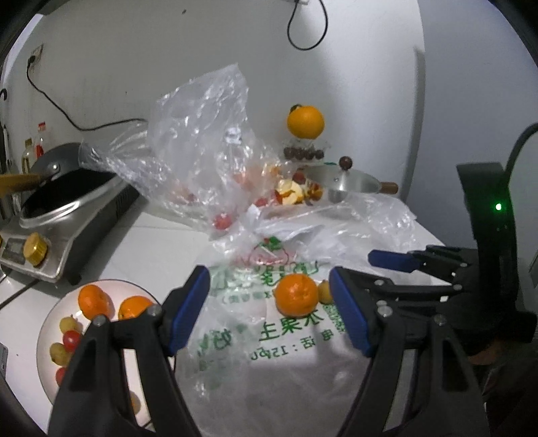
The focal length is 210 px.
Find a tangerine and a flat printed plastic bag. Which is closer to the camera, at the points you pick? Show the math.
Tangerine: at (296, 300), depth ≈ 18.0 cm
Flat printed plastic bag: at (269, 356), depth ≈ 15.6 cm
Comparison: 15.6 < 18.0
Closer to the camera: flat printed plastic bag
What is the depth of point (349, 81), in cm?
53.4
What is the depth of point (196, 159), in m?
0.29
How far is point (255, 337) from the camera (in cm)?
17.2
